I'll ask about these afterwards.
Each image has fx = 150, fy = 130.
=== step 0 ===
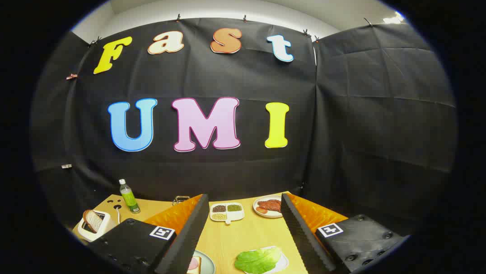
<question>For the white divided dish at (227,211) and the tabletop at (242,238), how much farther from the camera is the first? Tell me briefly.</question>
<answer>The white divided dish at (227,211) sits 7.1 inches further back.</answer>
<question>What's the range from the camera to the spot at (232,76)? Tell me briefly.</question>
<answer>29.7 inches from the camera.</answer>
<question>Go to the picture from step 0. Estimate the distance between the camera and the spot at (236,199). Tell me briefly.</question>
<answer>Roughly 30.3 inches.</answer>
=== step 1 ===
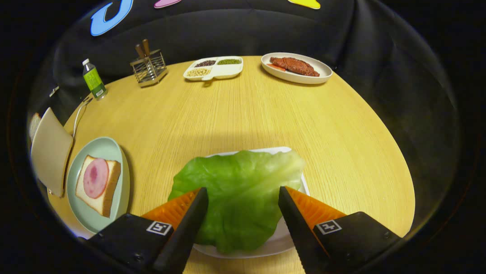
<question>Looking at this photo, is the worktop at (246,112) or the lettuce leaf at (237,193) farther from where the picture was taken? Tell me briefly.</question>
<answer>The worktop is further.</answer>
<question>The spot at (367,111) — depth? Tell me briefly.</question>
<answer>The depth is 9.8 inches.</answer>
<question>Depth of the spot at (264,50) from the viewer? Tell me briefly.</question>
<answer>That's 19.4 inches.</answer>
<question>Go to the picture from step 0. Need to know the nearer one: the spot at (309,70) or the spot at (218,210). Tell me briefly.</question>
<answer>The spot at (218,210), by the look of it.</answer>
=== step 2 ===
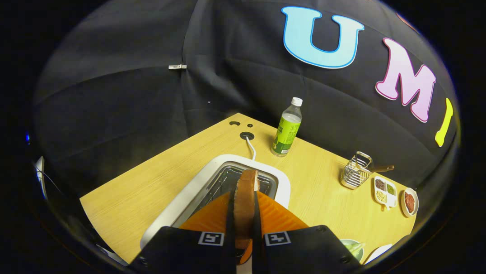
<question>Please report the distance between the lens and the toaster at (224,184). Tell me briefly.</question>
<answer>About 7.1 inches from the camera.</answer>
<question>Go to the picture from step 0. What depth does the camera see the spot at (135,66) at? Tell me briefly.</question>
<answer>About 23.6 inches from the camera.</answer>
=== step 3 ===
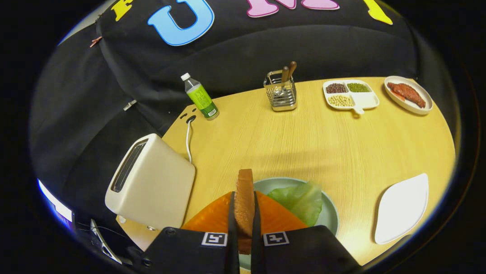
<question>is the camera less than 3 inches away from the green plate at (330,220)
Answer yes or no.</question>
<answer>No</answer>
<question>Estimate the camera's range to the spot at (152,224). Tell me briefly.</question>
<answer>Approximately 7.3 inches.</answer>
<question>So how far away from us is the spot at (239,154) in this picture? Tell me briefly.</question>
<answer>About 13.8 inches.</answer>
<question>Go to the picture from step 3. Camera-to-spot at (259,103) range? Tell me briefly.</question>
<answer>About 19.7 inches from the camera.</answer>
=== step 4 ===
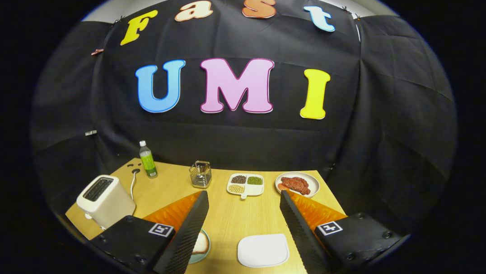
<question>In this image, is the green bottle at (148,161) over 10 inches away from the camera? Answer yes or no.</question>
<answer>Yes</answer>
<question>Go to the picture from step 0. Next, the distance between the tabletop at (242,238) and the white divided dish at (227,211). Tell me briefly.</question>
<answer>~7.7 inches</answer>
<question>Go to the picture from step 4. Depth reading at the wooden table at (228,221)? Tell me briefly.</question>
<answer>The camera is 16.2 inches from the wooden table at (228,221).</answer>
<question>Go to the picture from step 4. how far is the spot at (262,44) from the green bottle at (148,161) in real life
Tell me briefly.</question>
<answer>~33.3 inches</answer>
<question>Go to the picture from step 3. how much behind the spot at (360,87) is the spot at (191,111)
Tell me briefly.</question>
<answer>Approximately 15.1 inches.</answer>
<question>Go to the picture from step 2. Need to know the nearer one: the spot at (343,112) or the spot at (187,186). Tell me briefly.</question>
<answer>The spot at (187,186) is the nearer one.</answer>
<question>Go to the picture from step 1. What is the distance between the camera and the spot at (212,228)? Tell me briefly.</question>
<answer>It's roughly 4.2 inches from the lens.</answer>
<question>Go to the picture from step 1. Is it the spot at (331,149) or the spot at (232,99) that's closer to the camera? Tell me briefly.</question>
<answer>That would be the spot at (331,149).</answer>
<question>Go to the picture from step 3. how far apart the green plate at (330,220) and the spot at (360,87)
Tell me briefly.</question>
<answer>16.6 inches</answer>
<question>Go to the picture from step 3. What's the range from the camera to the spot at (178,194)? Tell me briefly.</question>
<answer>10.4 inches.</answer>
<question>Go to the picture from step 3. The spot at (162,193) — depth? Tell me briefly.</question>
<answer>About 9.1 inches.</answer>
